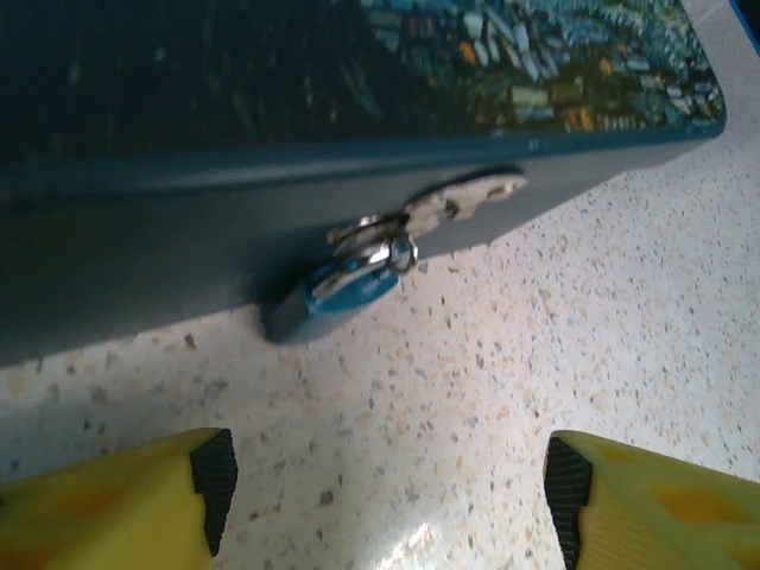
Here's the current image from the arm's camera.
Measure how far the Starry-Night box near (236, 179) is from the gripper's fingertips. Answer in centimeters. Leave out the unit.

7.0

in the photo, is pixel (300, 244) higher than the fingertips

yes

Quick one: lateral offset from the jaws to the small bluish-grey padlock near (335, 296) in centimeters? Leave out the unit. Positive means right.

-1.0

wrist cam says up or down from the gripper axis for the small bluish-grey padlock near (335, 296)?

up

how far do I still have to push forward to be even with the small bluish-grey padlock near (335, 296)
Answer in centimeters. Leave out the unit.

1.4

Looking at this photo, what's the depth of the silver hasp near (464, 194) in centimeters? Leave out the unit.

6.6

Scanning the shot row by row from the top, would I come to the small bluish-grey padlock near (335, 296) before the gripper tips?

yes

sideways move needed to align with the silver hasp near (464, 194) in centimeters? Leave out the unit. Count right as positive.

1.1

